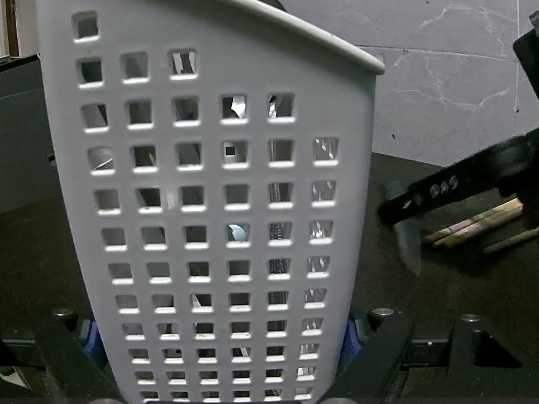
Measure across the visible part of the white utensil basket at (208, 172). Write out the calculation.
Physical span ≈ 6.9 cm
Opposite edges: (58, 173), (370, 164)
Span in the image = √((370 − 58)² + (173 − 164)²) = 312 px
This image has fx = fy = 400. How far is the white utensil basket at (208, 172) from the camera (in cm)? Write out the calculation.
Distance = focal length × physical span / span in the image = 400 × 6.9 / 312 = 8.8 cm
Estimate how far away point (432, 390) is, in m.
0.060
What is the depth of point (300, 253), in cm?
9.2
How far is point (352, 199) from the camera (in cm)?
8.7
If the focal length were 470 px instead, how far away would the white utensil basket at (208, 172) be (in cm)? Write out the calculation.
Distance = focal length × physical span / span in the image = 470 × 6.9 / 312 = 10.4 cm
